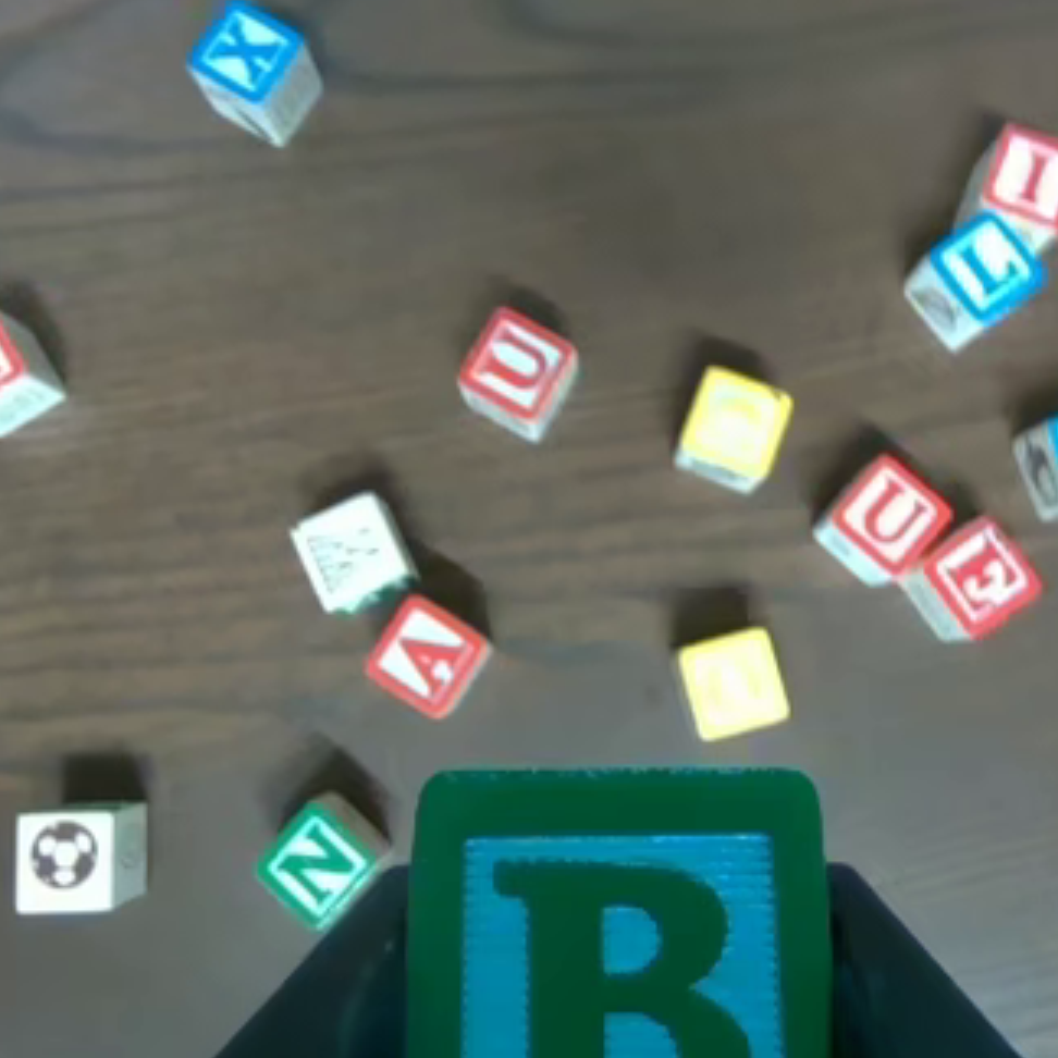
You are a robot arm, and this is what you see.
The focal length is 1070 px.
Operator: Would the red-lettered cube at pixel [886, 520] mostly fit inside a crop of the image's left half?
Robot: no
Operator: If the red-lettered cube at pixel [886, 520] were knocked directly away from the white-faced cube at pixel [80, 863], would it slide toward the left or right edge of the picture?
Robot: right
